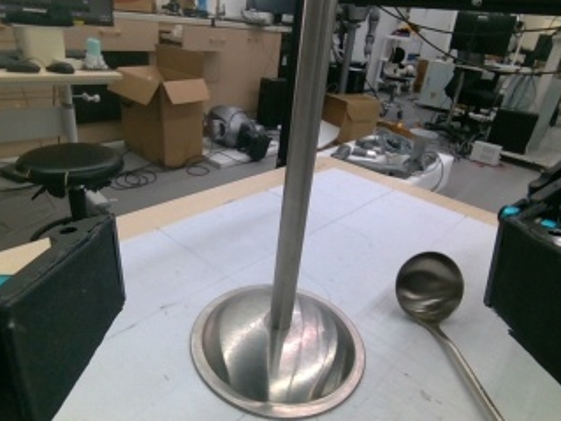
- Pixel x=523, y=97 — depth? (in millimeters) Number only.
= 3454
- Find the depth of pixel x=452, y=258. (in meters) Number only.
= 0.506
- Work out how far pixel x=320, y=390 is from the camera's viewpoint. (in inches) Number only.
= 11.4
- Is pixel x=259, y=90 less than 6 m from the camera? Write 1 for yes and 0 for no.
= 1
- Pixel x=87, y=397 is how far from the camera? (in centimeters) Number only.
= 26.1
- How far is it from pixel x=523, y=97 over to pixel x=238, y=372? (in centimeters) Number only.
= 400.7
